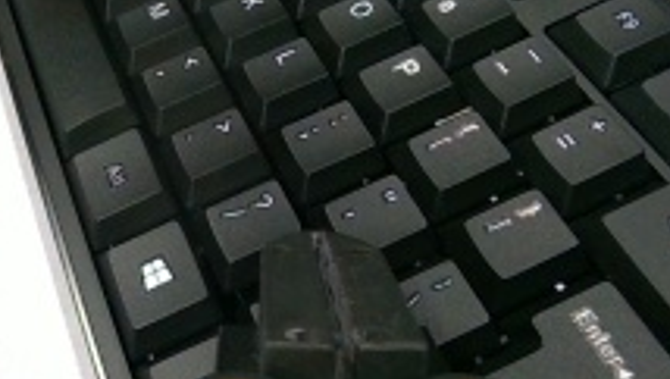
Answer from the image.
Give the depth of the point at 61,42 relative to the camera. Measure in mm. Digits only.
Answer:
150
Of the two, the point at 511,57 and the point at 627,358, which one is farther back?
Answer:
point at 511,57
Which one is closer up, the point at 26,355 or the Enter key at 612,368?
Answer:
Enter key at 612,368
